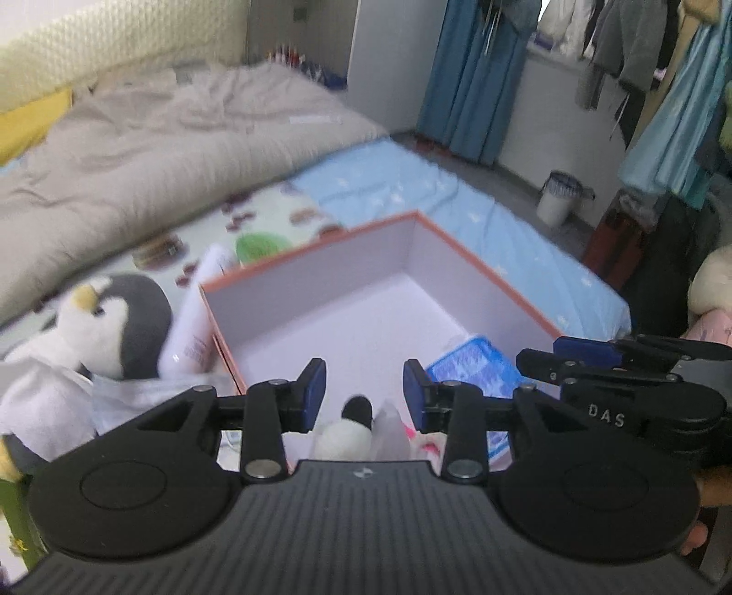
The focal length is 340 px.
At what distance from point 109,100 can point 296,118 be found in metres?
0.60

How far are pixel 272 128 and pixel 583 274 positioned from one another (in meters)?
0.82

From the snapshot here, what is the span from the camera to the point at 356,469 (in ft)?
0.20

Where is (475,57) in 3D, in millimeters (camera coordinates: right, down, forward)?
(699, -1456, 1733)

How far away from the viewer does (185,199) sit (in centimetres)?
54.2

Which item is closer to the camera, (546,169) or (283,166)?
(283,166)

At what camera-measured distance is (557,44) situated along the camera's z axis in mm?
1032

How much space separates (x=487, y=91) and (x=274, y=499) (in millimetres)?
2331

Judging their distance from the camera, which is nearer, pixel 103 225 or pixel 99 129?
pixel 103 225

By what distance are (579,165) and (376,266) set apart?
6.459ft

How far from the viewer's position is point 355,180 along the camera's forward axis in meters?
0.74

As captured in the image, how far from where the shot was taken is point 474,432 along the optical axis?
7.5 centimetres

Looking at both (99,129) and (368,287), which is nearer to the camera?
(368,287)

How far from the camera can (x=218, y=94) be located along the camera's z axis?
2.897 ft

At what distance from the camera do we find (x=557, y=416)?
0.261ft

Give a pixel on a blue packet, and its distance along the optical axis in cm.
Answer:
[476, 371], 37.5 cm

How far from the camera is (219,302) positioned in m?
0.36

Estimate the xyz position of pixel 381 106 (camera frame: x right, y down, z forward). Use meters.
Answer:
(0.101, -1.151, 1.975)
